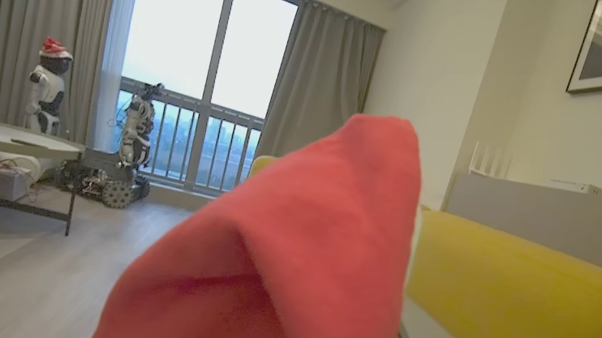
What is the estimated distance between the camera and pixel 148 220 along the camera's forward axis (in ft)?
10.018

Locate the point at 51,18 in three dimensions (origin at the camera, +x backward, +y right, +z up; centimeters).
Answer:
(-343.1, -189.4, 114.2)

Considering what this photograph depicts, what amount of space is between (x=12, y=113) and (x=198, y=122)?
4.505 feet

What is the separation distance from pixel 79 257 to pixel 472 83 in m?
2.180

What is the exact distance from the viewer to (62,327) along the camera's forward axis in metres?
1.385

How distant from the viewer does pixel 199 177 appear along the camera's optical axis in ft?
12.931

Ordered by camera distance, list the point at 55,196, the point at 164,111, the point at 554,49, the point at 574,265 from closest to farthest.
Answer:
the point at 574,265
the point at 554,49
the point at 55,196
the point at 164,111

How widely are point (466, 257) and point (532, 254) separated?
240mm

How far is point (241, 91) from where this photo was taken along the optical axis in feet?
13.072

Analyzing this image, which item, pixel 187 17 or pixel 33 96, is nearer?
pixel 33 96

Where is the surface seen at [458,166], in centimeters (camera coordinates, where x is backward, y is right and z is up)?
(-210.6, 84.2, 1.2)

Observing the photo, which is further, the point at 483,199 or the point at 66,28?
the point at 66,28

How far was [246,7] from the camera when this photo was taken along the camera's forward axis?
394.8cm

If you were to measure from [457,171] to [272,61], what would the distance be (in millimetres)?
2410

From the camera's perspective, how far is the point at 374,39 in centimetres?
395.6

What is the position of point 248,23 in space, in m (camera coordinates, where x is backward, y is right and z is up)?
(-3.953, -0.463, 1.315)

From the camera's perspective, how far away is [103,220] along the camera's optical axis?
2.719 metres

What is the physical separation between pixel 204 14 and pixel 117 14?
0.704 metres

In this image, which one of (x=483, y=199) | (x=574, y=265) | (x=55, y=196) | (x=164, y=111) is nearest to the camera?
(x=574, y=265)

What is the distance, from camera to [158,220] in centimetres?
312.1

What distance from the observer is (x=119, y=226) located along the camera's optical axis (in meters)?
2.703

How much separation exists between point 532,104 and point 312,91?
209.3cm

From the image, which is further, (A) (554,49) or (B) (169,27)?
(B) (169,27)
